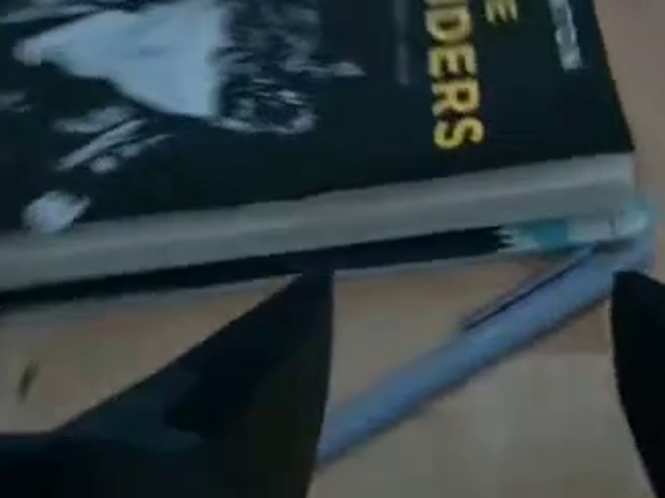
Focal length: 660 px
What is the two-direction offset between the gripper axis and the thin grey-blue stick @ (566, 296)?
right 1.4 in, then down 1.6 in

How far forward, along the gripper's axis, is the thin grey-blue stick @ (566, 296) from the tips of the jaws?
2.8 in

